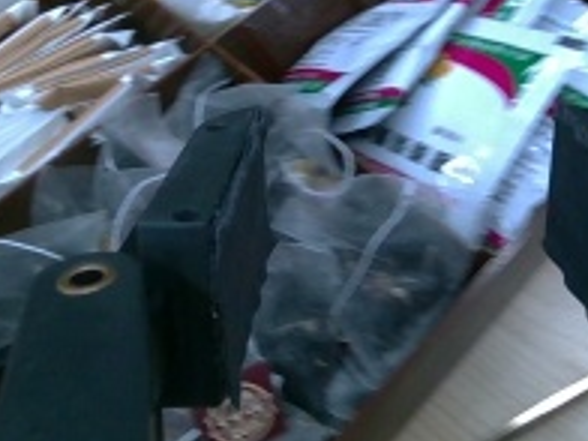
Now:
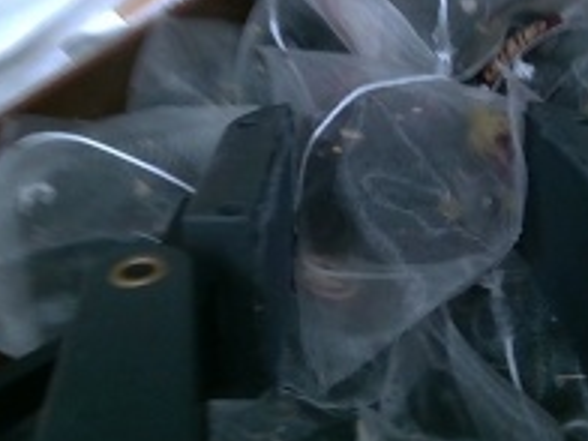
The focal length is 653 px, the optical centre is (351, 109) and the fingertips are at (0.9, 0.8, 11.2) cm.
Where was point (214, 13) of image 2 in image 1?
[77, 161]
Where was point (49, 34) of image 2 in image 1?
out of view
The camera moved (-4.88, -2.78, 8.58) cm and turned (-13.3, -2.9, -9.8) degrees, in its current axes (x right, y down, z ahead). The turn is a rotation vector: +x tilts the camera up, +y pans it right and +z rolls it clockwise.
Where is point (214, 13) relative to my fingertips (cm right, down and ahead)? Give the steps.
Match in image 1: (77, 161)
Lens distortion: small
Corrected for the turn = (77, 161) rotated by (13.3, 2.9, 9.8) degrees = (119, -35)
Disparity in x = 119 − 214 = -95 px
Pixels from centre = 119 − 351 = -232 px
Depth = (focal length × move right − pixels from centre × move ahead) / disparity = (653 × (-4.88) − (-232) × 8.58) / (-95) = (-3186.64 − (-1990.56)) / (-95) = -1196.08 / (-95) = 12.6 cm
Right of the camera = (x − centre x) × depth / focal length = (214 − 351) × 12.6 / 653 = -2.6 cm
Down from the camera = (y − centre y) × depth / focal length = (13 − 109) × 12.6 / 653 = -1.9 cm
From the fingertips = (right, down, depth) − fingertips = (-2.6, -1.9, 12.6) − (0.9, 0.8, 11.2) = (-3.5, -2.7, 1.4) cm
Between the fingers? no
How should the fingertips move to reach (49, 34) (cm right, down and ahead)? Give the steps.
Match in image 1: out of view, so can't triangulate
Depth by eye ≈ 12.0 cm
Right of the camera = (x − centre x) × depth / focal length = (49 − 351) × 12.0 / 653 = -5.5 cm
Down from the camera = (y − centre y) × depth / focal length = (34 − 109) × 12.0 / 653 = -1.4 cm
From the fingertips = (right, down, depth) − fingertips = (-5.5, -1.4, 12.0) − (0.9, 0.8, 11.2) = (-6.4, -2.2, 0.8) cm
Between the fingers? no
